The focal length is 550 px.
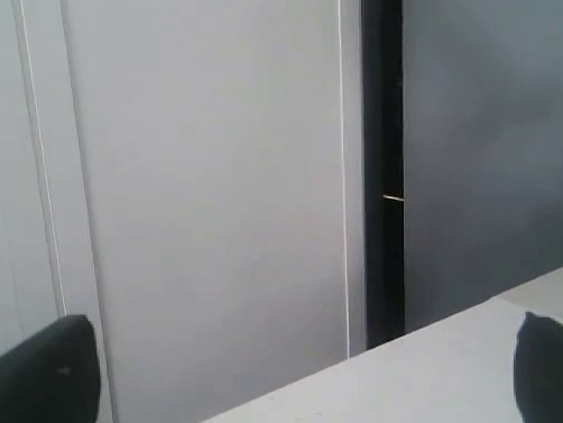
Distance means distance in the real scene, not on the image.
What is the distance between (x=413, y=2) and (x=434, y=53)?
0.121 meters

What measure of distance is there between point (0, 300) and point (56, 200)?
17.2 cm

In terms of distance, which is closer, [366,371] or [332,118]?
[366,371]

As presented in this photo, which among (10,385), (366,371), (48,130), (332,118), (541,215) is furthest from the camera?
(541,215)

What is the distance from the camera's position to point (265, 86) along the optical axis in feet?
3.520

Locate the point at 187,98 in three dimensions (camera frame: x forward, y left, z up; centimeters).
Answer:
(98.9, 16.6, 20.2)

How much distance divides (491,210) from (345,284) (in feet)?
1.320

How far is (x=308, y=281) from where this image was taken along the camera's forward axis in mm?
1213

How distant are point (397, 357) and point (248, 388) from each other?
1.696 ft

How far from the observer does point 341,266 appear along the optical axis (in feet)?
4.131

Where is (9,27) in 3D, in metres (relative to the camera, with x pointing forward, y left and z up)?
(0.819, 0.392, 0.266)

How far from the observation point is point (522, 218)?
4.363ft

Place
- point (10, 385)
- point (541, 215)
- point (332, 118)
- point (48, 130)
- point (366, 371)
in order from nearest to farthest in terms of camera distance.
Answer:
point (10, 385)
point (366, 371)
point (48, 130)
point (332, 118)
point (541, 215)

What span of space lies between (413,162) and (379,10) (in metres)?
0.351

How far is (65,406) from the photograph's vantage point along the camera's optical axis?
0.106 meters

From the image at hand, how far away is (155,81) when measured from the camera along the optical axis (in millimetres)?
950

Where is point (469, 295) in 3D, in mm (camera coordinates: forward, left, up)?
(1370, -470, -210)

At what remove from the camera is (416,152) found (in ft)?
4.255

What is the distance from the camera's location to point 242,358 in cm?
114.5

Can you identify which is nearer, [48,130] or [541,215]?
[48,130]

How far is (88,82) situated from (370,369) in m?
0.613

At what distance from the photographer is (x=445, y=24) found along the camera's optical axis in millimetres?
1229

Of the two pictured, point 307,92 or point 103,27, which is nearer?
point 103,27
